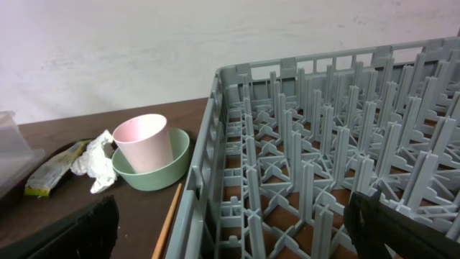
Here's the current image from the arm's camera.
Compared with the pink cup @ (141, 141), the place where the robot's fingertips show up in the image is lower.
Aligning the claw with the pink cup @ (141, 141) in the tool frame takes 11 cm left and 7 cm down.
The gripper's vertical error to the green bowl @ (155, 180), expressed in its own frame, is 13 cm down.
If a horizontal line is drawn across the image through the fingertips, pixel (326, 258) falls below it.
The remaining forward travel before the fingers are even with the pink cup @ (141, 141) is 19 cm.
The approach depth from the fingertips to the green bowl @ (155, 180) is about 19 cm.
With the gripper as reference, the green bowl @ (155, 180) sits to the left.
